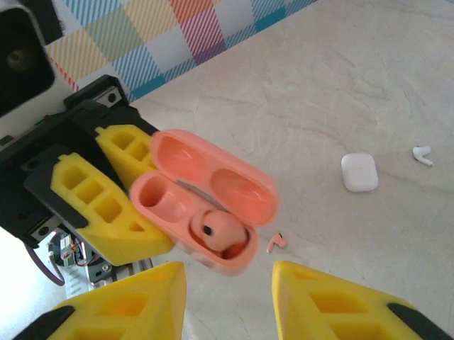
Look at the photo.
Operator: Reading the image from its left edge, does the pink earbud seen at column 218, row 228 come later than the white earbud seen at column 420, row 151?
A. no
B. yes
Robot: A
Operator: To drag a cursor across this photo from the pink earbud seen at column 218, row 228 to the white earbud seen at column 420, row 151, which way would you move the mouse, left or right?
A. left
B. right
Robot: B
